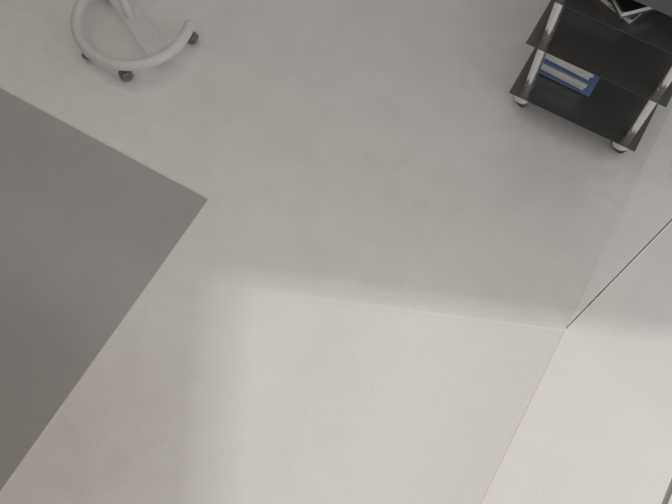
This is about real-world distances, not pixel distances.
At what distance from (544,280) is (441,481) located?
89 centimetres

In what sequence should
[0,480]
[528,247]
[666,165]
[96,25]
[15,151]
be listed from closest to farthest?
1. [666,165]
2. [0,480]
3. [528,247]
4. [15,151]
5. [96,25]

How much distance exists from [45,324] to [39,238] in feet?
1.21

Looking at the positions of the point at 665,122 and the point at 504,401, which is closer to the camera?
the point at 504,401

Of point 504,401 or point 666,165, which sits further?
point 504,401

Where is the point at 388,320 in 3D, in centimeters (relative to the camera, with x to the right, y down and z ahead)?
(20, 27, 283)

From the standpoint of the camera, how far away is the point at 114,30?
11.1 ft

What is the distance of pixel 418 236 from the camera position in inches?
117

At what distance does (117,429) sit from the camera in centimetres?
270

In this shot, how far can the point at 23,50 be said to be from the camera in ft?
11.0

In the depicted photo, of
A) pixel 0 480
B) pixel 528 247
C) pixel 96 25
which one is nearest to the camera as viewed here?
pixel 0 480

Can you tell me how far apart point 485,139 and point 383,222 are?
1.94 feet

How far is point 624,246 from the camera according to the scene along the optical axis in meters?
2.40

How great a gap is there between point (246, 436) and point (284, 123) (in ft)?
4.36

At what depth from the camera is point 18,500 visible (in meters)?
2.62

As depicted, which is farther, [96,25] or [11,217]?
[96,25]

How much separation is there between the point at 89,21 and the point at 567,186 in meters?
2.26

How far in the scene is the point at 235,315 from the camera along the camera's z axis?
112 inches

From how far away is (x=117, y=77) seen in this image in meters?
3.28

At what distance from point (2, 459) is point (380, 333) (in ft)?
4.75

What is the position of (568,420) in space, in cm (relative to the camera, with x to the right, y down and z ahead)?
(58, 42, 180)

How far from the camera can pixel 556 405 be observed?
82.2 inches

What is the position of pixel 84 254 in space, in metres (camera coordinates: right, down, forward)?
(-1.00, 0.01, 2.96)
